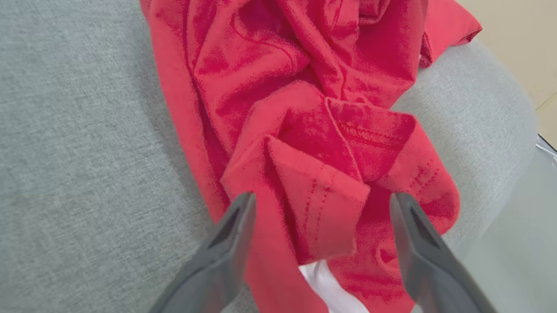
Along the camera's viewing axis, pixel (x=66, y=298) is 11.5 centimetres out.
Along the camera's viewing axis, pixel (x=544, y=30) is 98.3 centimetres out.
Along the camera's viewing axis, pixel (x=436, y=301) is 6.5 centimetres out.
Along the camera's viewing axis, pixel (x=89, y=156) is 14.1 centimetres out.
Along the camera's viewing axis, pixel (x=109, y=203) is 13.5 centimetres out.
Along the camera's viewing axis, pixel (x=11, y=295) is 11.0 centimetres out.
